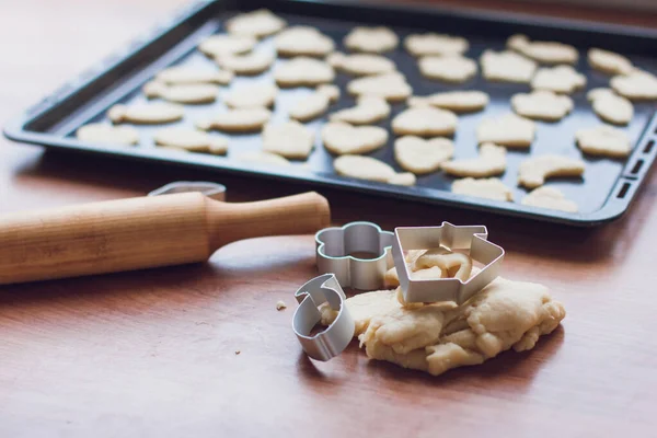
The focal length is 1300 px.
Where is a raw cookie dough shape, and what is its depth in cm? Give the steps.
Pixel: (370, 170)
Endpoints: (333, 161), (414, 180)
Size in pixels = sqrt((414 - 333)^2 + (180 - 161)^2) = 83 px
Actual size: about 5.2 cm
Distance from the camera = focal length * actual size / size in pixels = 1300 * 5.2 / 83 = 81.4 cm
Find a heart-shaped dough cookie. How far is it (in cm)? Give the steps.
Pixel: (353, 138)
Endpoints: (322, 137), (387, 139)
Size in pixels = sqrt((387 - 322)^2 + (139 - 137)^2) = 65 px
Actual size: about 4.2 cm
Distance from the camera = focal length * actual size / size in pixels = 1300 * 4.2 / 65 = 84.0 cm
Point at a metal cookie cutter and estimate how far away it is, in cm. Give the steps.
Pixel: (453, 243)
Endpoints: (394, 264), (503, 257)
Size in pixels = sqrt((503 - 394)^2 + (264 - 257)^2) = 109 px
Actual size: about 5.6 cm
Distance from the camera = focal length * actual size / size in pixels = 1300 * 5.6 / 109 = 66.8 cm
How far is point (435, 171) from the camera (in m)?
0.820
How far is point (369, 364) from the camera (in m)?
0.649
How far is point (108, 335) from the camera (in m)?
0.666
